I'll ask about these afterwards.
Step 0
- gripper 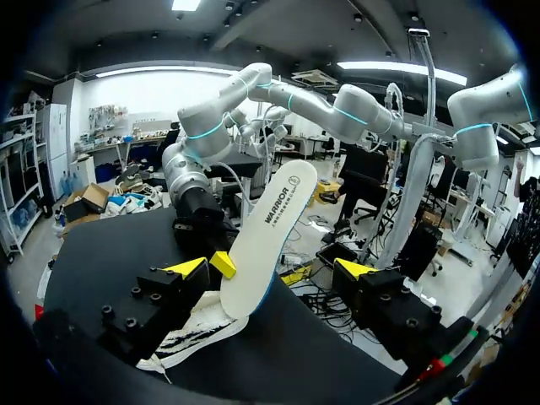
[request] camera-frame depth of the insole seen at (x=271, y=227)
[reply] It's roughly 8.9 inches from the lens.
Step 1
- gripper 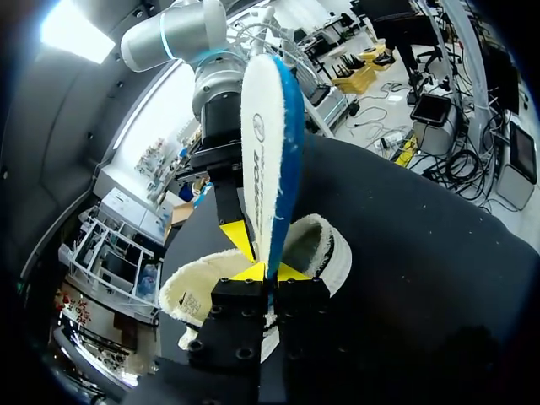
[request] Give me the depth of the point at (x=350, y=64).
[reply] 60.9 inches or so.
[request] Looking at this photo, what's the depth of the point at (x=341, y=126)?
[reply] I'd estimate 61.3 inches.
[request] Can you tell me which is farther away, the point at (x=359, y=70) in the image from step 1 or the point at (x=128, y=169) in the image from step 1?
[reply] I think the point at (x=128, y=169) in the image from step 1.
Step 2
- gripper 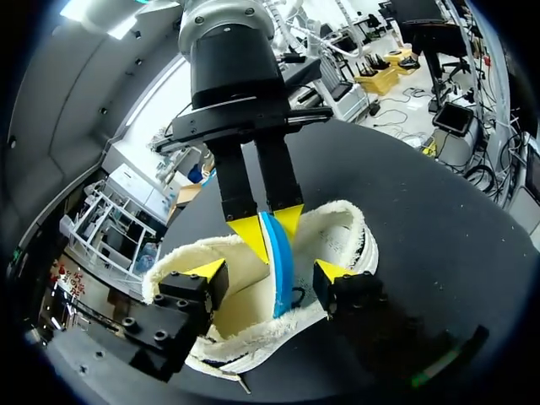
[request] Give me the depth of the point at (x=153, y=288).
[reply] Depth: 3.1 inches.
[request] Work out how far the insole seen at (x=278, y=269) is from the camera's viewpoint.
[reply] The camera is 3.7 inches from the insole seen at (x=278, y=269).
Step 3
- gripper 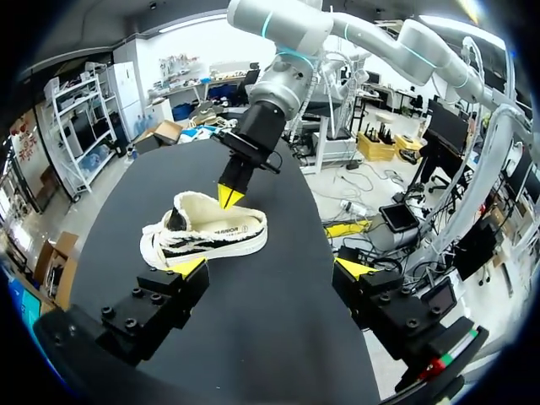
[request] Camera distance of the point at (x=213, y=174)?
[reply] Its depth is about 19.7 inches.
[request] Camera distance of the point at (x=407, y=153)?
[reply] Roughly 61.6 inches.
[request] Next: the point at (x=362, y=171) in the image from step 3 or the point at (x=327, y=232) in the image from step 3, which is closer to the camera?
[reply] That's the point at (x=327, y=232) in the image from step 3.
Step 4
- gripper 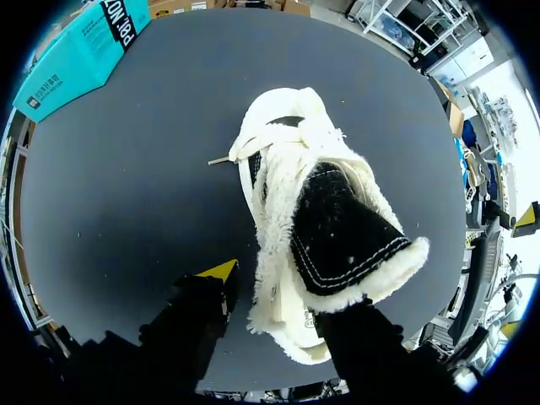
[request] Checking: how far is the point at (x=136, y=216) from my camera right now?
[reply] 5.7 inches from the camera.
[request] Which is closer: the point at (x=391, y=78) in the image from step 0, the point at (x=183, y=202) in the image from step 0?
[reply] The point at (x=183, y=202) in the image from step 0 is nearer.
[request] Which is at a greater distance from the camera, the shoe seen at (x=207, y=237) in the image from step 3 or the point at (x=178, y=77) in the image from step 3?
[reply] the point at (x=178, y=77) in the image from step 3
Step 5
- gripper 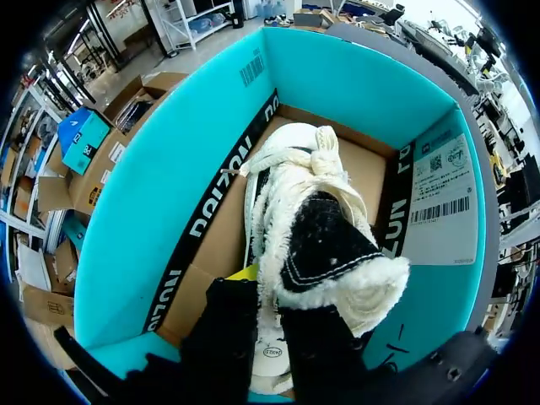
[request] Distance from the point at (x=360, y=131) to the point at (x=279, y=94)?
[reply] About 4.6 inches, straight-line.
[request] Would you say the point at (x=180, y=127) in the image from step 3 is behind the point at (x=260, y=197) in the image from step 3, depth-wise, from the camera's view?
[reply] Yep
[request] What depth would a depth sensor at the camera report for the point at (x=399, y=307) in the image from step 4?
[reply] It's roughly 7.3 inches from the lens.
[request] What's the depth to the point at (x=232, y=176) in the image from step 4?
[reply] Its depth is about 6.6 inches.
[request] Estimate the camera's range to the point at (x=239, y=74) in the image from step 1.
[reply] Estimated at 7.3 inches.
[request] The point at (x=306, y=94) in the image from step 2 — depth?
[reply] 70.9 inches from the camera.
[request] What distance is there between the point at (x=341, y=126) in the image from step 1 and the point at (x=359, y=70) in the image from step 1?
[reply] I get 32.3 inches.
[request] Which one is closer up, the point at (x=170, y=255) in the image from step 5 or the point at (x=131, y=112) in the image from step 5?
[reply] the point at (x=170, y=255) in the image from step 5
